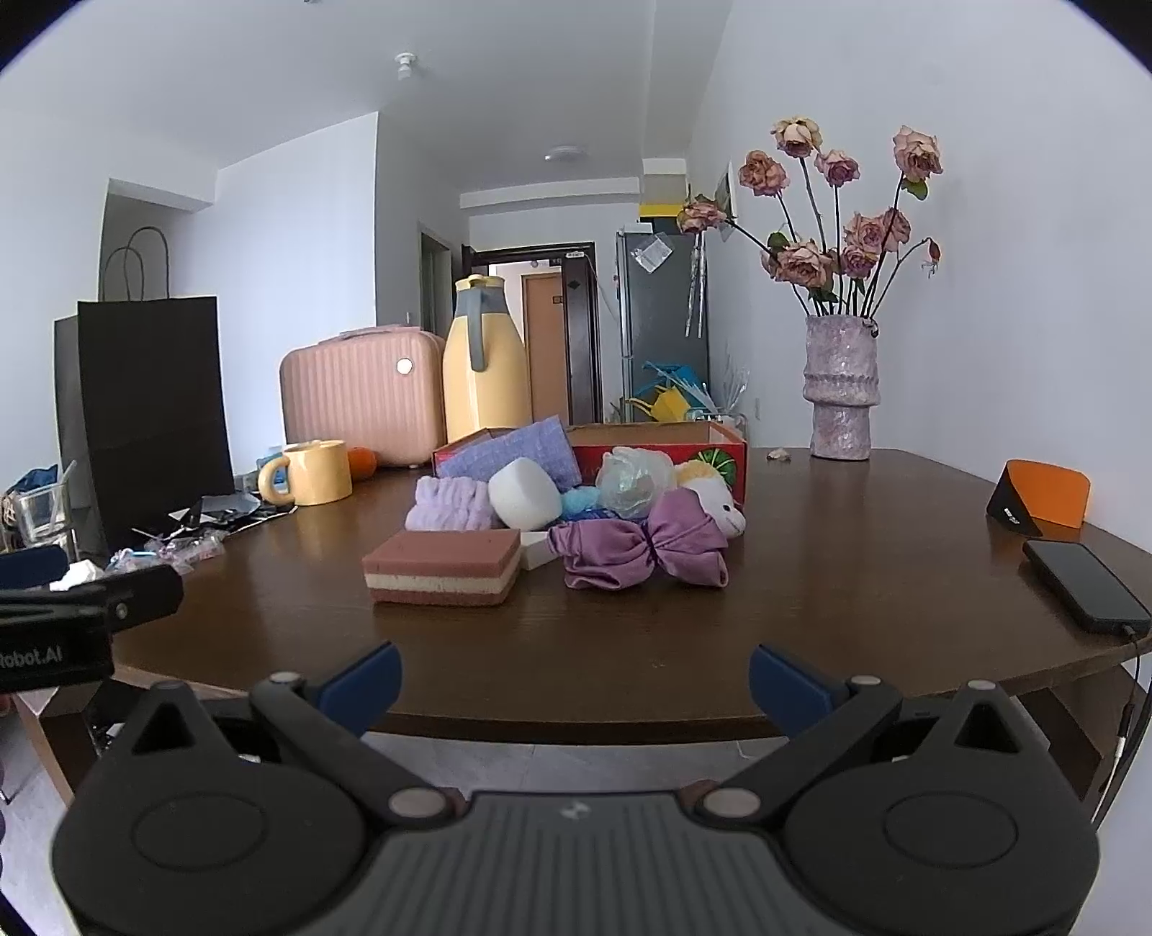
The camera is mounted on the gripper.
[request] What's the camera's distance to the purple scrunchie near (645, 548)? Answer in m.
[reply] 0.358 m
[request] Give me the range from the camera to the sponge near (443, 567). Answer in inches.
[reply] 13.7 in
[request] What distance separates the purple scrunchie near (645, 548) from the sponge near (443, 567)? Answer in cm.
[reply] 13.5 cm
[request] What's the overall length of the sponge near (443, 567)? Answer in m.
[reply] 0.112 m
